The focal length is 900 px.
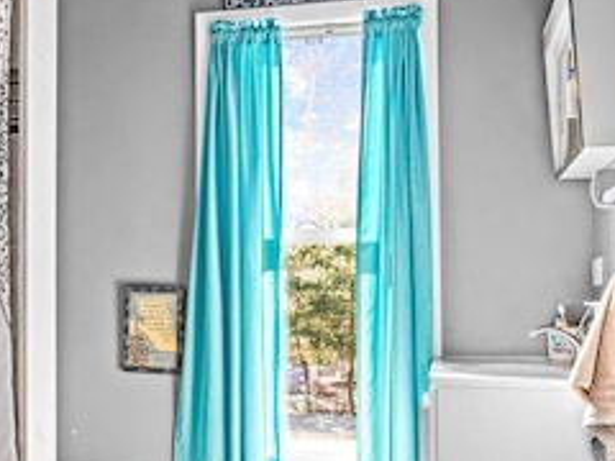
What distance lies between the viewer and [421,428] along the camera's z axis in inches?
119

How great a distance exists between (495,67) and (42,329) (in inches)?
75.0

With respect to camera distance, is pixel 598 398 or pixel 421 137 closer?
pixel 598 398

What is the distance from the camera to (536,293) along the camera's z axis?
123 inches

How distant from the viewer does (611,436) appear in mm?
2112

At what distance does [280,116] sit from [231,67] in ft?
0.83

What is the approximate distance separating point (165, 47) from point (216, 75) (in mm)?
267

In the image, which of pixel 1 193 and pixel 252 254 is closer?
pixel 1 193

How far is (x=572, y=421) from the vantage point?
93.4 inches

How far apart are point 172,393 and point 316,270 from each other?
0.71 m

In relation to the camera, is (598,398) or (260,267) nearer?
(598,398)

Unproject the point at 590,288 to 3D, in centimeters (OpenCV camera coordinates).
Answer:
(92, 20, 307)

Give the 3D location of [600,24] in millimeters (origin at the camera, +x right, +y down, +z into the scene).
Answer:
(756, -529, 2517)

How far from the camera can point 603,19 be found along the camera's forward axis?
99.2 inches

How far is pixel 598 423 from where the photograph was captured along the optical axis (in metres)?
2.09

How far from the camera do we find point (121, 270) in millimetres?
3416

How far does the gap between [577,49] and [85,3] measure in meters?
1.94

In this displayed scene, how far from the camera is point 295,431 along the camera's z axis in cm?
335

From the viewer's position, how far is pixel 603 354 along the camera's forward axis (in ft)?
6.90

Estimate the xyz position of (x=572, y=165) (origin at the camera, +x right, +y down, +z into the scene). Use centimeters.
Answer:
(76, -18, 276)

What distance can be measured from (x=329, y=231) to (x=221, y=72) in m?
0.70
